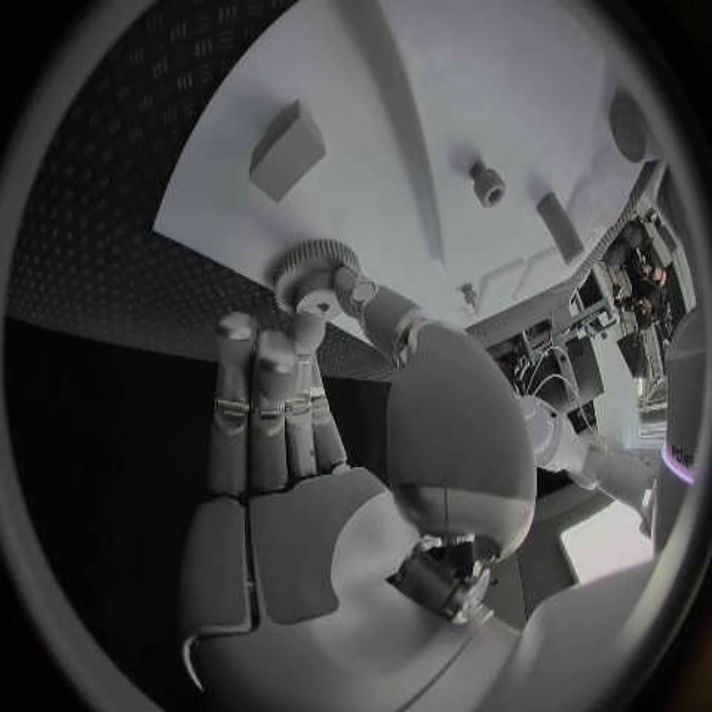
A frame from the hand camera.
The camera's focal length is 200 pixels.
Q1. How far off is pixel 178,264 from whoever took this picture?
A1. 9.0 centimetres

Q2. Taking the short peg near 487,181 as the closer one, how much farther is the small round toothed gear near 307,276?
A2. 5.8 centimetres

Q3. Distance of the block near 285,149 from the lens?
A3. 4.1 centimetres

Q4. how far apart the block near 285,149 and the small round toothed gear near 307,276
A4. 7.7 centimetres

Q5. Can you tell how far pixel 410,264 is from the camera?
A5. 14.6 centimetres

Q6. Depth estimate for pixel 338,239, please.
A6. 11.2 centimetres

